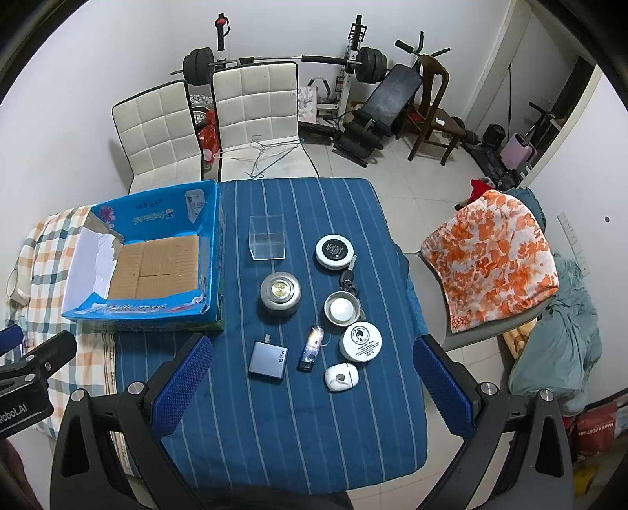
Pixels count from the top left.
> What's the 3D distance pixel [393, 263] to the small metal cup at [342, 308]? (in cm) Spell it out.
Sixteen centimetres
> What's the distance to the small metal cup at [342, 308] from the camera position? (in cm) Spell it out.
Forty-one centimetres
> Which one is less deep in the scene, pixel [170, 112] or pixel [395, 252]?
Pixel [395, 252]
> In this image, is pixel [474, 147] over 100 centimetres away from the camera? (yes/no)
Yes
